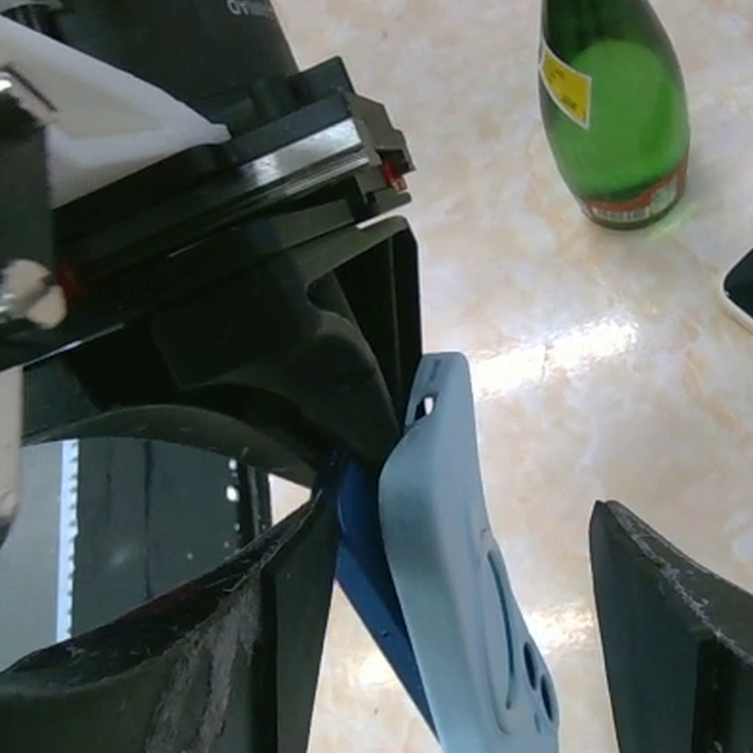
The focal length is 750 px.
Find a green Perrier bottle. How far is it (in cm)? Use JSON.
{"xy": [611, 90], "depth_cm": 31.4}
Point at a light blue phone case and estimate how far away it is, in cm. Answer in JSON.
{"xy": [489, 687], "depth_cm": 18.3}
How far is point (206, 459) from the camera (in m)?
0.45
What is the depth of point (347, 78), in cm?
10.7
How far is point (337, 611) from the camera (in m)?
0.40
